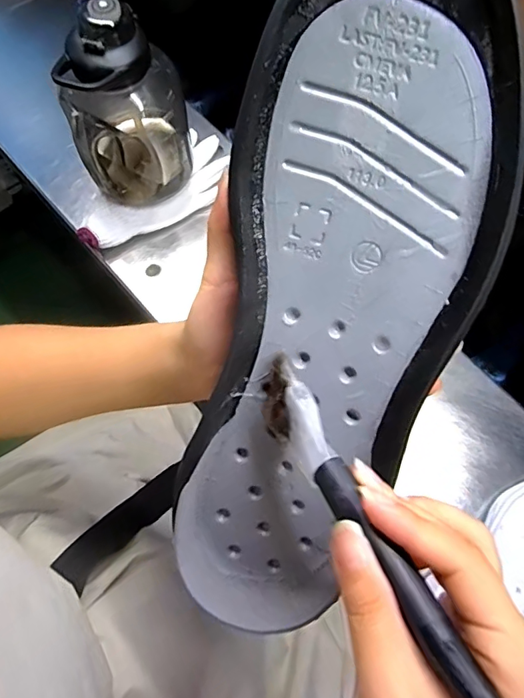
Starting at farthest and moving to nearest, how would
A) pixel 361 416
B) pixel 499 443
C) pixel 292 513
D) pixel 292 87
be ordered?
pixel 499 443 > pixel 292 513 > pixel 361 416 > pixel 292 87

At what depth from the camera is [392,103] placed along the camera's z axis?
194 millimetres

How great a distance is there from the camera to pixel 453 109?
0.622 ft

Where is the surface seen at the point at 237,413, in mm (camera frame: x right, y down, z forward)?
(-12, 30, 252)

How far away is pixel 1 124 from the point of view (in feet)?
2.126

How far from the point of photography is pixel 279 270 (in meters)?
0.230

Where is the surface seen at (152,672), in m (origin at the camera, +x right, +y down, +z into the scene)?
(-0.071, 0.207, 0.346)

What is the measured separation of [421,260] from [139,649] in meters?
0.311

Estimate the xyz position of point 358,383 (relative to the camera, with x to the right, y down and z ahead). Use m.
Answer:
(0.047, 0.014, 0.239)

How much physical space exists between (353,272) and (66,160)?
1.780ft

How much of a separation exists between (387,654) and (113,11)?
50.6cm

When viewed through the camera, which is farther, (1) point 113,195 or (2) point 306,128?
(1) point 113,195

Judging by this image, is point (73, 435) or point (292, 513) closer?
point (292, 513)

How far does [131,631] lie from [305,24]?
0.375m

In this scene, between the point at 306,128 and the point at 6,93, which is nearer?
the point at 306,128

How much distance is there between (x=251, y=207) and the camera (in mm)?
218

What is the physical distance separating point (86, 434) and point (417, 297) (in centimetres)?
41.3

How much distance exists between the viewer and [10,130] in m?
0.642

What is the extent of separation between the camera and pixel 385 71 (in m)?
0.188

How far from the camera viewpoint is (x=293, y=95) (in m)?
0.198

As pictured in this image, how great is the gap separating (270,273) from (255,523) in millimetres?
138

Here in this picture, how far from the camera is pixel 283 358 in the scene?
23.4 cm

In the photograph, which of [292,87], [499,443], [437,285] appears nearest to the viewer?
[292,87]
